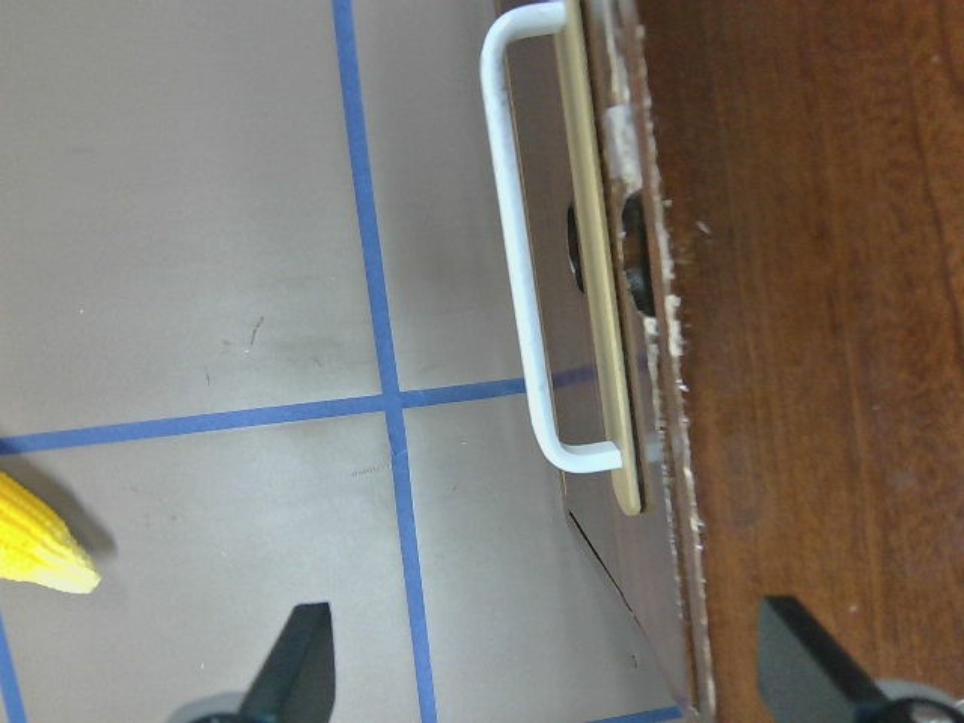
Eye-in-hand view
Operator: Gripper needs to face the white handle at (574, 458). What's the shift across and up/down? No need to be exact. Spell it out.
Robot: right by two centimetres, then up by one centimetre
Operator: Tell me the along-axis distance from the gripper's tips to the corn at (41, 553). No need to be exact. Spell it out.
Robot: twenty centimetres
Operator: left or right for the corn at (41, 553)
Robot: left
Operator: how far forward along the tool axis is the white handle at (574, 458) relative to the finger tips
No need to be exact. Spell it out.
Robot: ten centimetres
